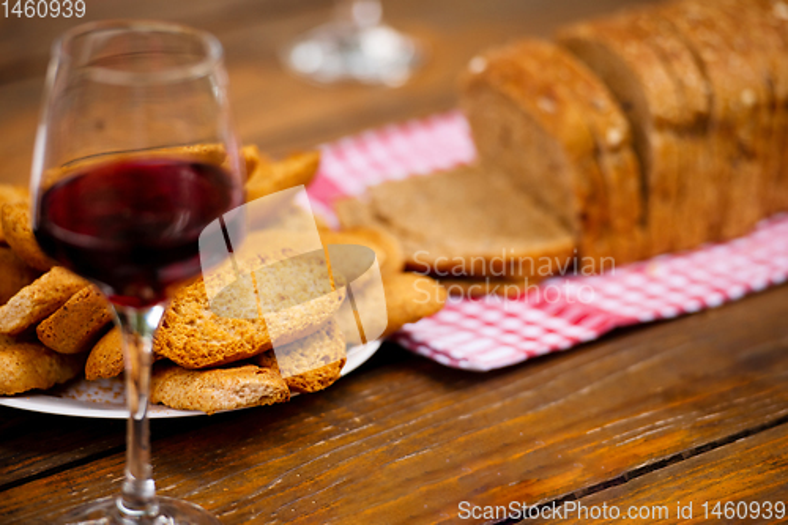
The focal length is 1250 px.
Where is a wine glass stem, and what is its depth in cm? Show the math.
Position in the image: (137, 412)
Opposite edges: (137, 521), (139, 309)
Size in the image = √((139 - 137)² + (521 - 309)²) = 212 px
True size ≈ 7.6 cm
Distance from the camera = focal length × true size / size in the image = 1250 × 7.6 / 212 = 44.8 cm
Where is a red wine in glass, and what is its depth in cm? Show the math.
Position in the image: (134, 223)
Opposite edges: (41, 245), (241, 199)
Size in the image = √((241 - 41)² + (245 - 199)²) = 205 px
True size ≈ 6.9 cm
Distance from the camera = focal length × true size / size in the image = 1250 × 6.9 / 205 = 42.1 cm
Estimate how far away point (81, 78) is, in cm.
41.6
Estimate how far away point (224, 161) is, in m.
0.429
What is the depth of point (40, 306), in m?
0.494
